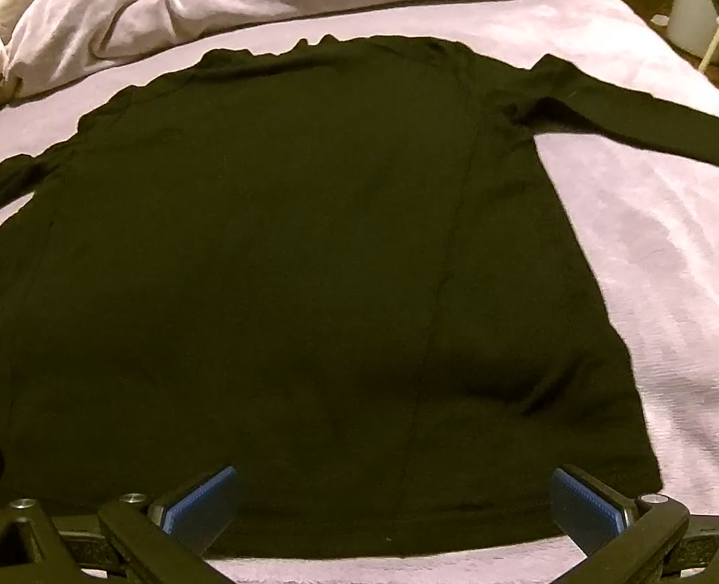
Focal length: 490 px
farther target (point [358, 391], point [607, 165]) - Point [607, 165]
depth at point [593, 511] - 9.0 cm
point [33, 387] depth (from camera) - 27.1 cm
point [364, 388] depth (from camera) - 25.0 cm
range to point [432, 313] - 26.6 cm
point [33, 387]–point [358, 391] distance - 21.3 cm
point [240, 401] depth value - 25.6 cm
